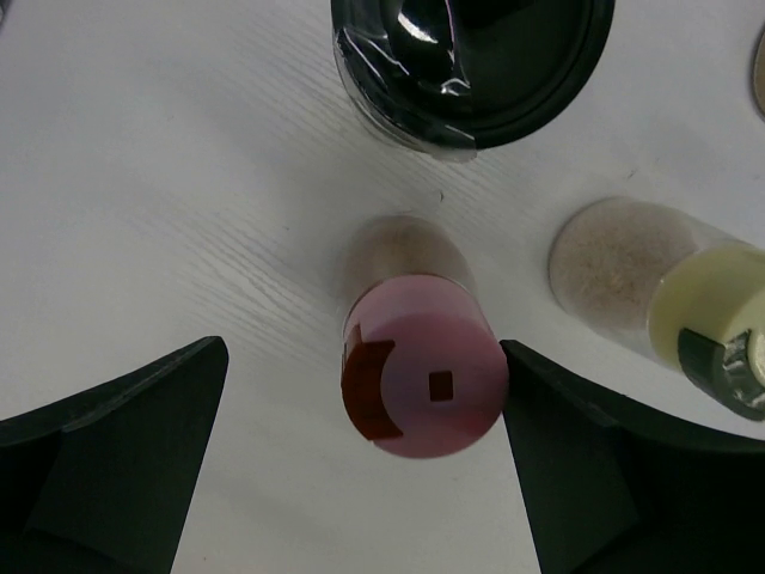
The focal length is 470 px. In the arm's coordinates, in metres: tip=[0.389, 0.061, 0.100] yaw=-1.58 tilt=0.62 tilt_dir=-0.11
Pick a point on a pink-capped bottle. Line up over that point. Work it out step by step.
Pink-capped bottle: at (423, 382)
Going straight down, the gripper lands at: (360, 347)
Gap right in the image ≈ 0.016 m
Gap up in the image ≈ 0.000 m
Image right, in the arm's axes = (cos(yaw), sin(yaw)) = (cos(-1.58), sin(-1.58)) = (-0.009, -1.000)
Image up, in the arm's axes = (-sin(yaw), cos(yaw)) = (1.000, -0.009)
Move = gap right × image right + gap up × image up = 0.016 × (-0.009, -1.000) + 0.000 × (1.000, -0.009) = (0.000, -0.016) m
Target = tip + move = (0.389, 0.061) + (0.000, -0.016) = (0.389, 0.045) m
Distance to move = √(0.000² + (-0.016)²) = 0.016 m
Already lined up (within 0.02 m)? 0.016 < 0.02, so yes
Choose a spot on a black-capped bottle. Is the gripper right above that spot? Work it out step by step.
Black-capped bottle: at (477, 60)
Going straight down, the gripper lands at: (360, 347)
Gap right in the image ≈ 0.024 m
Gap up in the image ≈ 0.078 m
Image right, in the arm's axes = (cos(yaw), sin(yaw)) = (cos(-1.58), sin(-1.58)) = (-0.009, -1.000)
Image up, in the arm's axes = (-sin(yaw), cos(yaw)) = (1.000, -0.009)
Move = gap right × image right + gap up × image up = 0.024 × (-0.009, -1.000) + 0.078 × (1.000, -0.009) = (0.078, -0.025) m
Target = tip + move = (0.389, 0.061) + (0.078, -0.025) = (0.467, 0.036) m
Distance to move = √(0.078² + (-0.025)²) = 0.082 m
Lined up (within 0.02 m)? 0.082 ≥ 0.02, so no
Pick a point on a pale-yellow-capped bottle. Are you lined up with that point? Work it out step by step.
Pale-yellow-capped bottle: at (705, 304)
Going straight down, the gripper lands at: (360, 347)
Gap right in the image ≈ 0.100 m
Gap up in the image ≈ 0.018 m
Image right, in the arm's axes = (cos(yaw), sin(yaw)) = (cos(-1.58), sin(-1.58)) = (-0.009, -1.000)
Image up, in the arm's axes = (-sin(yaw), cos(yaw)) = (1.000, -0.009)
Move = gap right × image right + gap up × image up = 0.100 × (-0.009, -1.000) + 0.018 × (1.000, -0.009) = (0.017, -0.100) m
Target = tip + move = (0.389, 0.061) + (0.017, -0.100) = (0.406, -0.039) m
Distance to move = √(0.017² + (-0.100)²) = 0.101 m
Lined up (within 0.02 m)? 0.101 ≥ 0.02, so no
